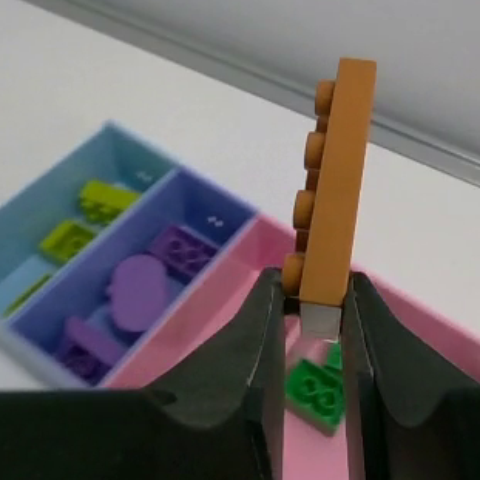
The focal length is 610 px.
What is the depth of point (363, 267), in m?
0.51
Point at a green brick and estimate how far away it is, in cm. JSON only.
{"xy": [312, 389], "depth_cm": 42.2}
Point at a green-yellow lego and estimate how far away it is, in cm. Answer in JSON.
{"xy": [104, 201], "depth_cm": 47.9}
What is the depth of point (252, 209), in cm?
44.4
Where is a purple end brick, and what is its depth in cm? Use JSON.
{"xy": [185, 252], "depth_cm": 47.3}
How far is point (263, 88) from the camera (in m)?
0.65
